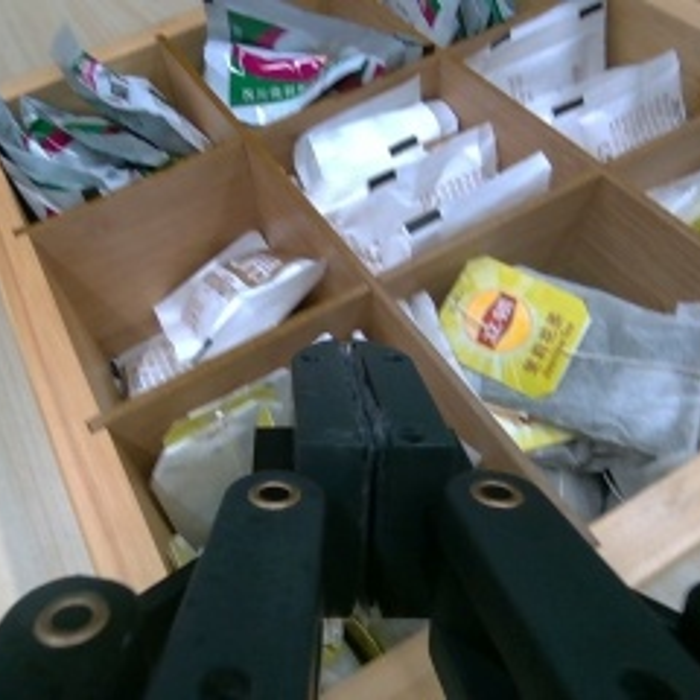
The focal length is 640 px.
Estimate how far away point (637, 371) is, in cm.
14.5
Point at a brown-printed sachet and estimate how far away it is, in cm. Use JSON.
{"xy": [237, 298], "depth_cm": 16.9}
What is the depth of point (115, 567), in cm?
11.9
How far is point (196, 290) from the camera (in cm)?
20.2
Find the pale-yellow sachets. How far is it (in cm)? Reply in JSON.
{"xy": [214, 444], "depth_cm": 14.1}
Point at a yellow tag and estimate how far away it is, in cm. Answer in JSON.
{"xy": [549, 342], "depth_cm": 15.0}
